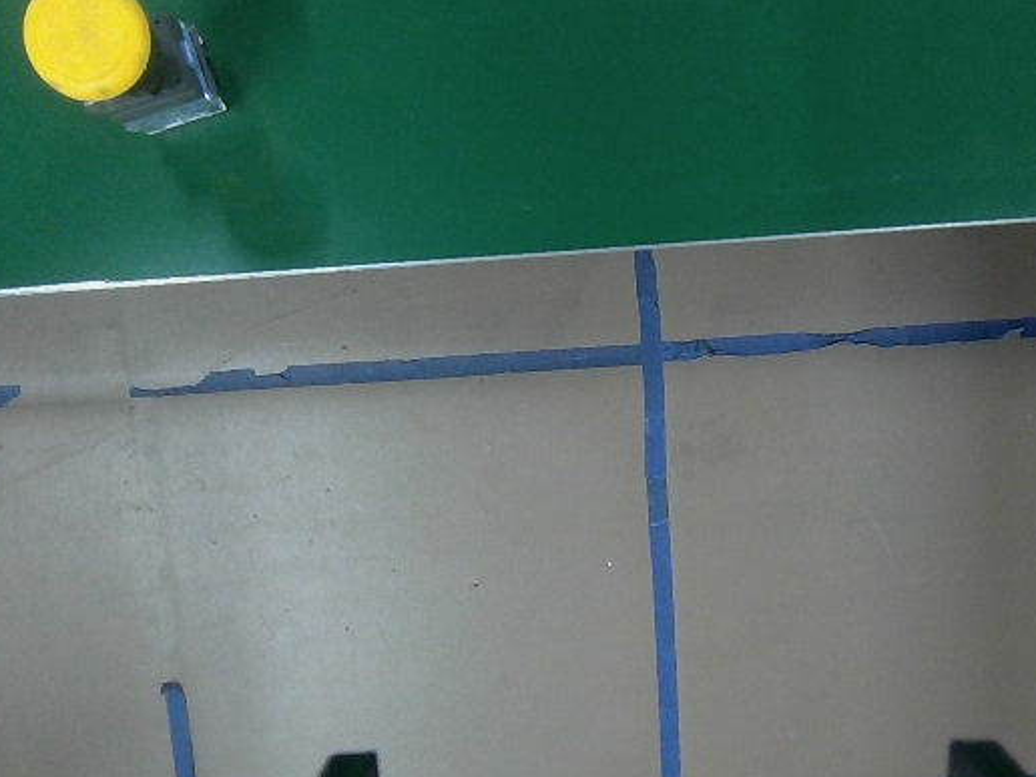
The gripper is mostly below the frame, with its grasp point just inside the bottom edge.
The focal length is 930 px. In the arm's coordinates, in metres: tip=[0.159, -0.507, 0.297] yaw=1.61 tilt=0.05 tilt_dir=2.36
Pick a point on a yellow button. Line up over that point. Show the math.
Yellow button: pixel (87, 33)
Spot straight below the gripper: (590, 501)
Gap right in the image: about -0.164 m
Gap up in the image: about 0.181 m
Image right, in the arm's axes = (cos(yaw), sin(yaw)) = (cos(1.61), sin(1.61)) = (-0.039, 0.999)
Image up, in the arm's axes = (-sin(yaw), cos(yaw)) = (-0.999, -0.039)
Move = gap right * image right + gap up * image up = -0.164 * (-0.039, 0.999) + 0.181 * (-0.999, -0.039) = (-0.174, -0.171) m
Target = tip + move = (0.159, -0.507) + (-0.174, -0.171) = (-0.015, -0.678) m
Distance to move = sqrt((-0.174)^2 + (-0.171)^2) = 0.244 m
Already lined up (within 0.02 m)? 0.244 >= 0.02, so no
